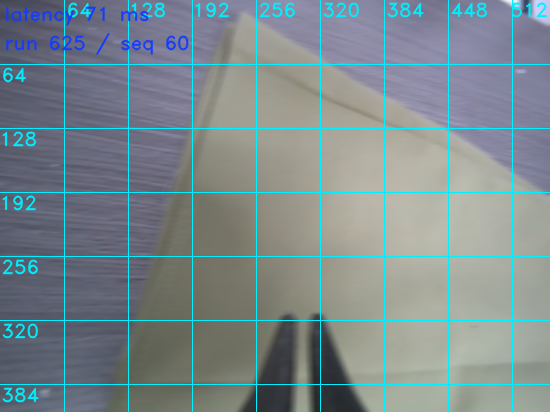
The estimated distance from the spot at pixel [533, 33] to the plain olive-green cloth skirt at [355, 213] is 41.7 centimetres.
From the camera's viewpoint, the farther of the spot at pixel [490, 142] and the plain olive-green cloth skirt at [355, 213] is the spot at pixel [490, 142].
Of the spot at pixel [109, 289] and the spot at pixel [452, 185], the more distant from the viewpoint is the spot at pixel [452, 185].
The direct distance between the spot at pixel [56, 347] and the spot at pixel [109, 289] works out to 3.1 centimetres.
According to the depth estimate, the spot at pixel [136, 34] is 16.4 centimetres from the camera.
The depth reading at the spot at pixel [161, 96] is 16.0 centimetres.
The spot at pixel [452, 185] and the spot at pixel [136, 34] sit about 26.2 centimetres from each other.
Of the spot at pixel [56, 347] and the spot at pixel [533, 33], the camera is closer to the spot at pixel [56, 347].
